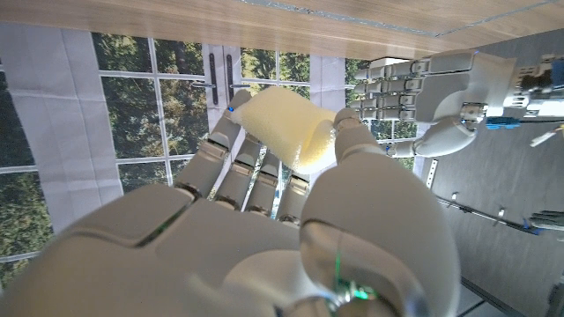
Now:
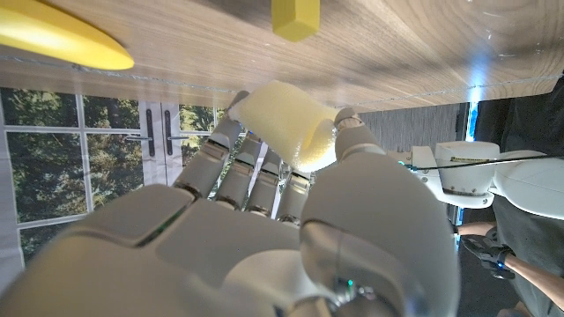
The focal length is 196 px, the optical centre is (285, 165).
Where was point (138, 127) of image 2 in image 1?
[203, 73]
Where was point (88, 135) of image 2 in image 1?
[160, 80]
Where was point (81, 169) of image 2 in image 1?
[157, 114]
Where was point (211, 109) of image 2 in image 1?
[273, 53]
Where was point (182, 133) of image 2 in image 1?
[244, 80]
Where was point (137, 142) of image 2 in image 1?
[202, 89]
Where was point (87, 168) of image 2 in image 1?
[162, 114]
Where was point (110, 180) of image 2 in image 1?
[180, 126]
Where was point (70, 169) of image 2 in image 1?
[149, 114]
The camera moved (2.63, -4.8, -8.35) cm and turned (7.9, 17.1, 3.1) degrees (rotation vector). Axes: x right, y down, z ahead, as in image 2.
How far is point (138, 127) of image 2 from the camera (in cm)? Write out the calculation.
Same point in image 1: (203, 73)
Lens distortion: small, but non-square pixels can throw off triangulation
Depth by eye ~ 56.7 cm
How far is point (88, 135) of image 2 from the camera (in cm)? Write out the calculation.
Same point in image 1: (160, 80)
Lens distortion: small, but non-square pixels can throw off triangulation
Depth by eye ~ 50.5 cm
